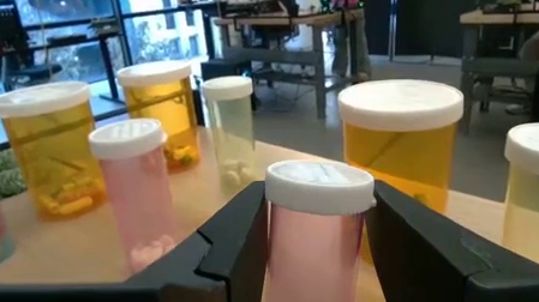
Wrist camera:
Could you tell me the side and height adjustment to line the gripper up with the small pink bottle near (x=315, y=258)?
The move is 0.004 metres to the left and 0.002 metres down.
